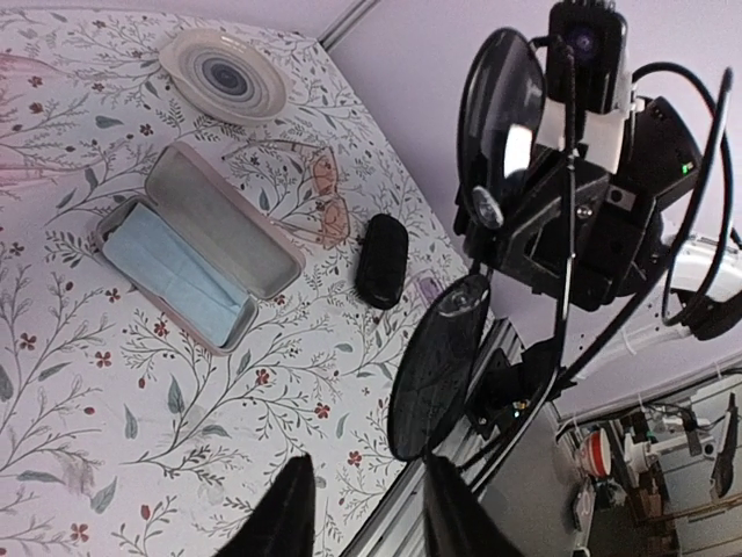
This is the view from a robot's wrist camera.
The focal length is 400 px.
- How far must I push the gripper forward so the fingertips line up with the blue cloth at pixel (145, 248)? Answer in a sentence.
- It's 0.224m.
- lateral delta fingertips to the blue cloth at pixel (145, 248)
Tell me briefly.
- Estimate: 0.195m left.
